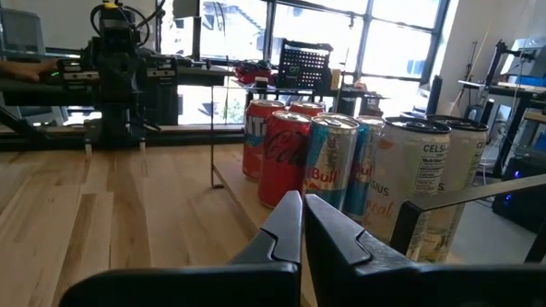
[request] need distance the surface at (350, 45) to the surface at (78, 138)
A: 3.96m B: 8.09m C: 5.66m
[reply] A: 3.96m
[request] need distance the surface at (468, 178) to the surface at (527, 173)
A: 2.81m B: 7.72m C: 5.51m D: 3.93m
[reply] A: 2.81m
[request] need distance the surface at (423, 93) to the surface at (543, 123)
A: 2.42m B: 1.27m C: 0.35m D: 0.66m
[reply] A: 2.42m
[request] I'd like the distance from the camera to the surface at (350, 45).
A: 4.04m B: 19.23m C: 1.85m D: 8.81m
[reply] A: 4.04m
